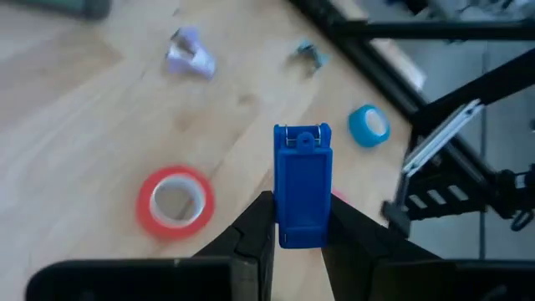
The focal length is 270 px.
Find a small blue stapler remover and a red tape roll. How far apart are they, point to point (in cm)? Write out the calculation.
Small blue stapler remover: pixel (303, 151), depth ≈ 8.4 cm
Red tape roll: pixel (180, 176), depth ≈ 23.0 cm
Offset across the image ≈ 8.8 cm
Depth offset = 23.0 - 8.4 = 14.6 cm
Straight-line distance = sqrt(offset across the image^2 + depth offset^2) = sqrt(8.8^2 + 14.6^2) = 17.0 cm
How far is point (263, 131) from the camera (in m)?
0.322
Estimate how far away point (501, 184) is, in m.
0.533
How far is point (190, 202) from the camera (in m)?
0.249
